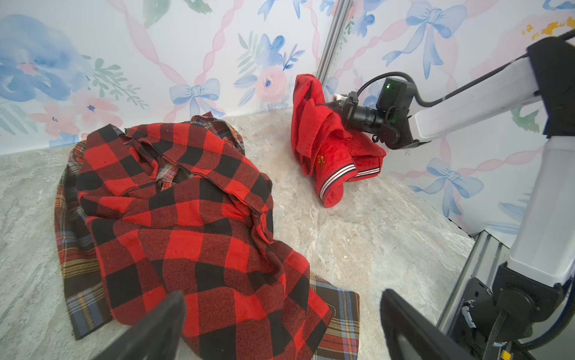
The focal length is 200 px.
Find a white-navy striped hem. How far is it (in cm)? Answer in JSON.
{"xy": [348, 168], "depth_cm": 45.3}
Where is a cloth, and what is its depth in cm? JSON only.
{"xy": [336, 153], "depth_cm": 47.1}
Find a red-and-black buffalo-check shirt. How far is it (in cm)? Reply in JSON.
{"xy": [186, 238], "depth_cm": 26.3}
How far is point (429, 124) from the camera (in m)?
0.403
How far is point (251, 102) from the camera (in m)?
0.718
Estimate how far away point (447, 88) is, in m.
0.551
